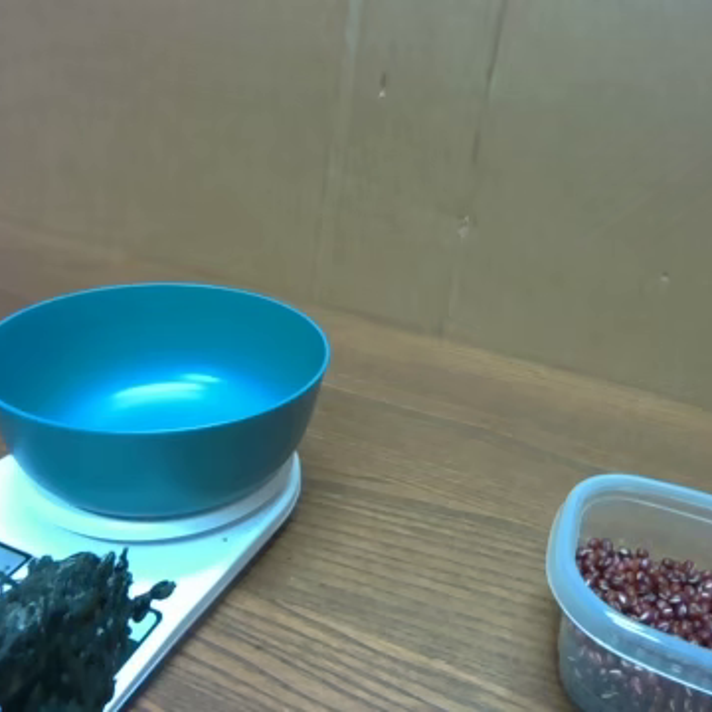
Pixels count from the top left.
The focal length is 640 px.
If you want to line up with the blue bowl near (147, 382), is it a left or a right move?
Left
What's the distance from my viewpoint to the blue bowl near (147, 382)? [centimeters] Round it.
40 cm
